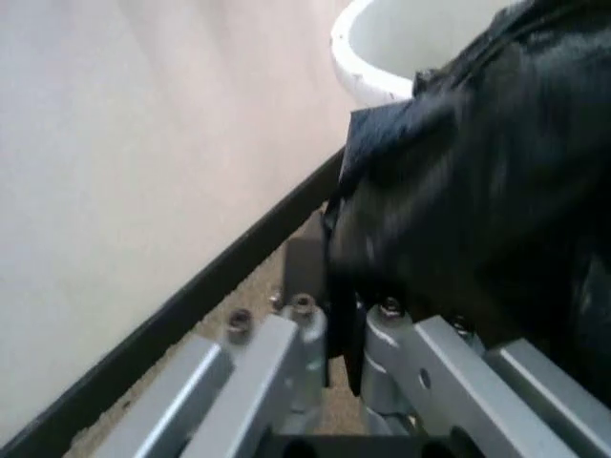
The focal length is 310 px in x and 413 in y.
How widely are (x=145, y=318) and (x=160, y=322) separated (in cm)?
2.0

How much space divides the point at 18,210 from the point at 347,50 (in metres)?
0.330

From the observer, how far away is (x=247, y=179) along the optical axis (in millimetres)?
460

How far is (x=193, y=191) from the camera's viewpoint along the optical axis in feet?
1.338

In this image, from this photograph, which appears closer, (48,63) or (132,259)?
(48,63)

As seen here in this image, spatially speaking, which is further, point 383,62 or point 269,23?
point 269,23

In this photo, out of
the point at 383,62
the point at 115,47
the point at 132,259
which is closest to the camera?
the point at 383,62

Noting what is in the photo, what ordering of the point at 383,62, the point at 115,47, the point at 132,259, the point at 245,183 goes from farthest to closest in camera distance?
the point at 245,183, the point at 132,259, the point at 115,47, the point at 383,62

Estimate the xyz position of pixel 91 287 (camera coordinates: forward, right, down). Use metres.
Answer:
(0.356, -0.246, 0.046)

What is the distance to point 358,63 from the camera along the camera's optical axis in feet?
0.489

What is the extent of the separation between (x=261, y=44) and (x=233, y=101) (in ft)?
0.230

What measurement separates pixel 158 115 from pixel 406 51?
27.2 centimetres

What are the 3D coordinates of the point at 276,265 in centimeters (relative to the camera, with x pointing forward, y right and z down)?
(49.6, -4.3, 3.8)

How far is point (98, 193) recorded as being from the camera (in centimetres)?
33.6

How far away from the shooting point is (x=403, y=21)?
0.252 meters

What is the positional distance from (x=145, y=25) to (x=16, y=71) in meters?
0.116

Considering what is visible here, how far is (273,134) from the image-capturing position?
46.8 cm

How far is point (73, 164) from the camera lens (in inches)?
12.37

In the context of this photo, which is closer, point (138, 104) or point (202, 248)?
point (138, 104)

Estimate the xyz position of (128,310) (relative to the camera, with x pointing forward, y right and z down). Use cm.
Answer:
(39.2, -22.3, 7.3)

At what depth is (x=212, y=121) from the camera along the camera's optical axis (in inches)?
15.74

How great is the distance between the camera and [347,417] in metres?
0.335

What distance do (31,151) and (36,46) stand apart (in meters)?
0.072
